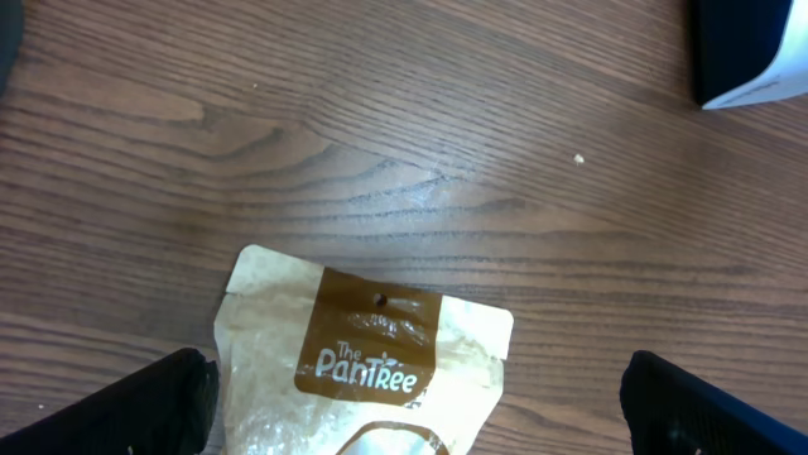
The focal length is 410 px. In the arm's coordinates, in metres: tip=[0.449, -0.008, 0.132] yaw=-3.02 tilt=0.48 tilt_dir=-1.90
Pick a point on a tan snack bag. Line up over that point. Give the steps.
Tan snack bag: pixel (362, 359)
Spot straight below the gripper: (349, 283)
Offset right in the picture ≈ 0.005 m
Offset up in the picture ≈ -0.035 m
Picture right, in the arm's axes = (cos(yaw), sin(yaw)) = (cos(-3.02), sin(-3.02)) = (-0.993, -0.121)
Picture up, in the arm's axes = (-sin(yaw), cos(yaw)) = (0.121, -0.993)
Move = offset right * picture right + offset up * picture up = 0.005 * (-0.993, -0.121) + (-0.035) * (0.121, -0.993) = (-0.009, 0.034) m
New position = tip + move = (0.449, -0.008) + (-0.009, 0.034) = (0.440, 0.026) m
Length of the move = sqrt((-0.009)^2 + 0.034^2) = 0.035 m
Already lined up (within 0.02 m)? 0.035 >= 0.02, so no
